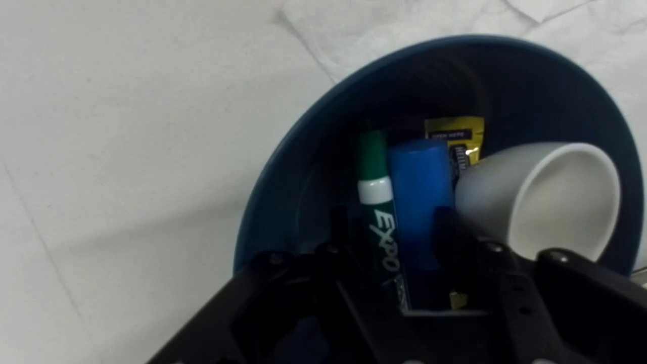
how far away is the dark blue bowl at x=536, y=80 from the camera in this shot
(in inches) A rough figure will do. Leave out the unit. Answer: 6
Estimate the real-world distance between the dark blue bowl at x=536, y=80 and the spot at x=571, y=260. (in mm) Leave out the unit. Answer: 74
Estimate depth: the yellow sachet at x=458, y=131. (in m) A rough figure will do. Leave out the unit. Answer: 0.18
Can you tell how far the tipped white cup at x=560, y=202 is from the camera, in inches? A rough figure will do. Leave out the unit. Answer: 6
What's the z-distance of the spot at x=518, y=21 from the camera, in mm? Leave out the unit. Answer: 190
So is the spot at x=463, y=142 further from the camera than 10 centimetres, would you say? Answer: yes
